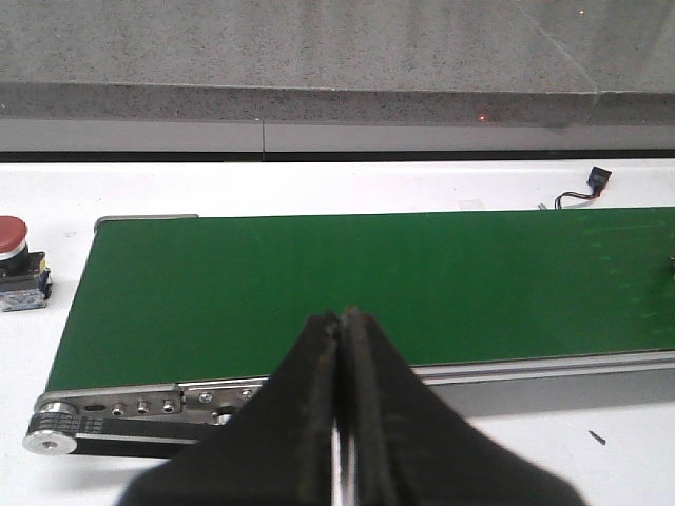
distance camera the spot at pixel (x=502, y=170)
Roughly 624 millimetres.
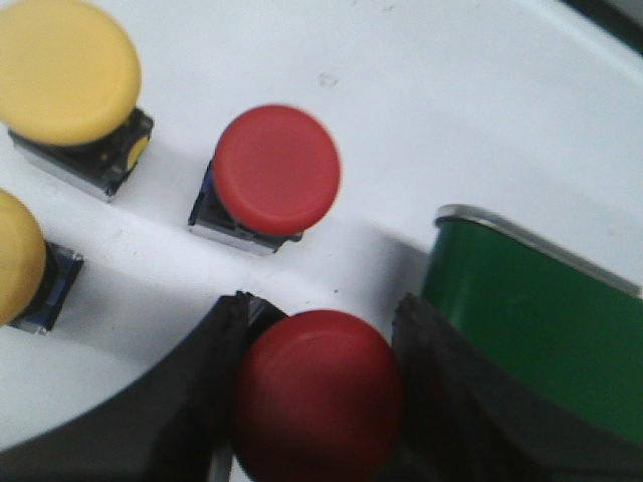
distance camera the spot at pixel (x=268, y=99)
Roughly 227 millimetres.
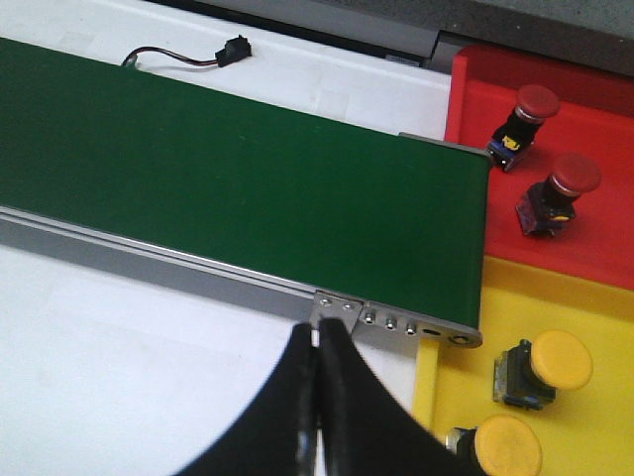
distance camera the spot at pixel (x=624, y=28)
Roughly 465 millimetres.
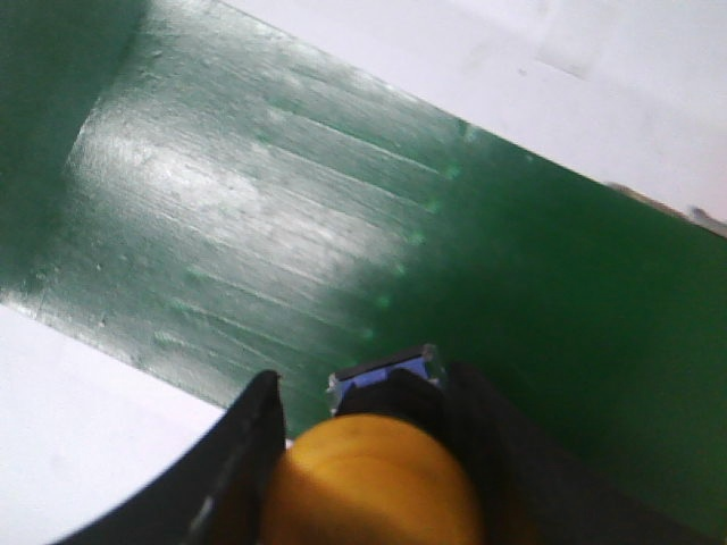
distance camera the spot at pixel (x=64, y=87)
Roughly 228 millimetres.
